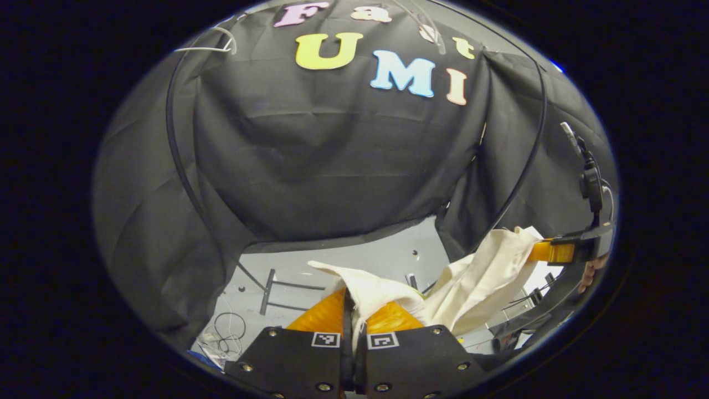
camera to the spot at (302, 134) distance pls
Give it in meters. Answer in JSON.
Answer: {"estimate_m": 0.762}
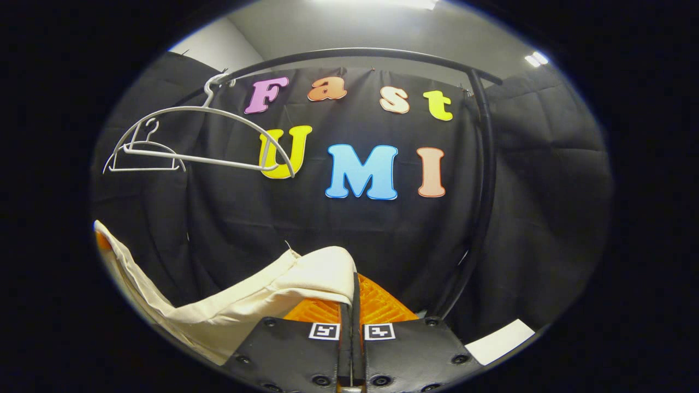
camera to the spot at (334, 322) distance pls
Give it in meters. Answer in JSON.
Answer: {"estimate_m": 0.073}
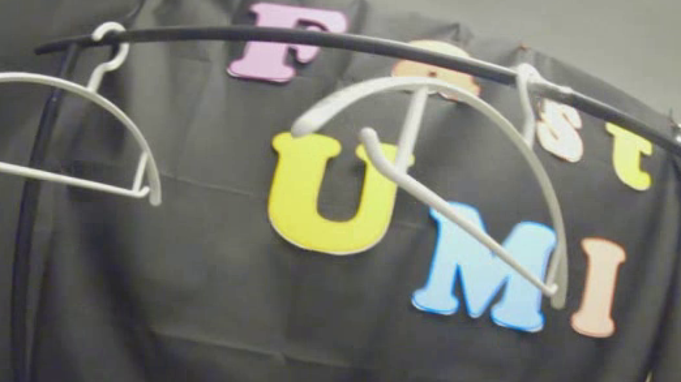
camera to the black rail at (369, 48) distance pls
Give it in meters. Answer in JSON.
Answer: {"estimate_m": 0.377}
